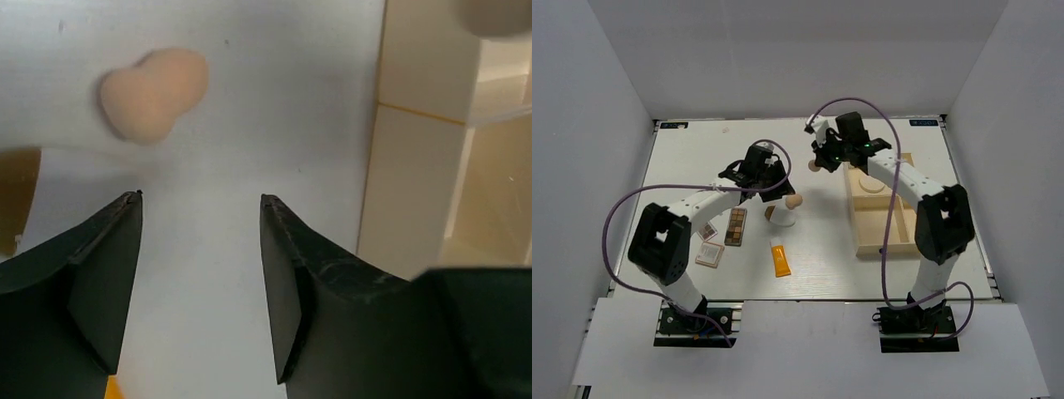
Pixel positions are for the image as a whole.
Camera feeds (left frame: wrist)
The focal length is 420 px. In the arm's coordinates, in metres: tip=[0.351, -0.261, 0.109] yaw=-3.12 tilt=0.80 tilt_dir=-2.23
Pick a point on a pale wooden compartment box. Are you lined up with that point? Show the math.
Pale wooden compartment box: pixel (437, 108)
Going straight down, the gripper lands at: (112, 144)
Gap right in the picture ≈ 0.195 m
Gap up in the picture ≈ 0.010 m
Picture right, in the arm's axes = (cos(yaw), sin(yaw)) = (cos(-3.12), sin(-3.12)) = (-1.000, -0.022)
Picture up, in the arm's axes = (-sin(yaw), cos(yaw)) = (0.022, -1.000)
Move = gap right × picture right + gap up × picture up = 0.195 × (-1.000, -0.022) + 0.010 × (0.022, -1.000) = (-0.195, -0.014) m
Goal = tip + move = (0.351, -0.261) + (-0.195, -0.014) = (0.156, -0.275) m
Length of the move = √((-0.195)² + (-0.014)²) = 0.196 m
Lined up (within 0.02 m)? 0.196 ≥ 0.02, so no
